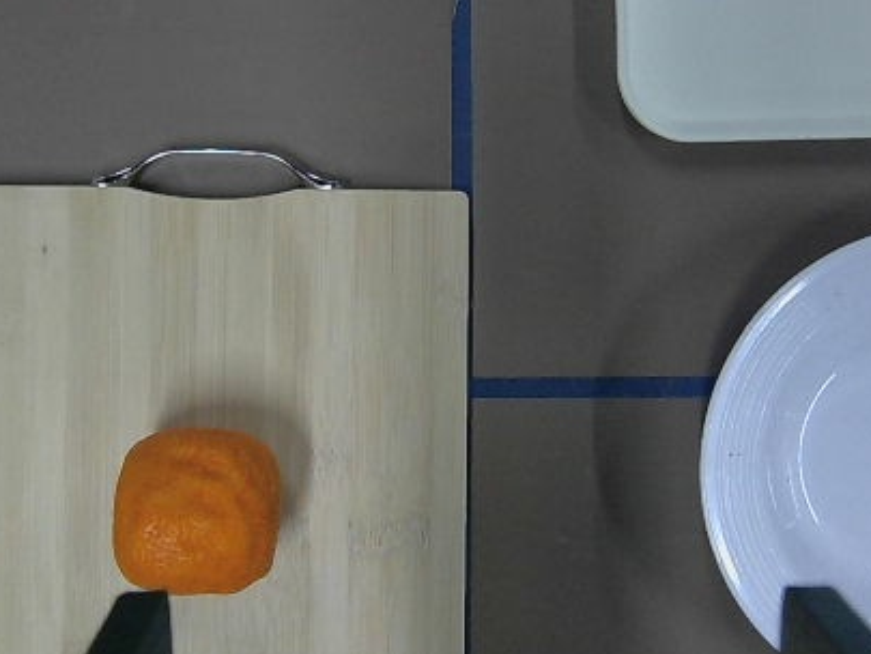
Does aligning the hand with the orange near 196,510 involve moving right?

Nope

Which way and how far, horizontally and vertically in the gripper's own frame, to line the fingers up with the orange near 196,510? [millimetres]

left by 92, down by 71

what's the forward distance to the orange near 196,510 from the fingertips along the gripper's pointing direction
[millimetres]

235

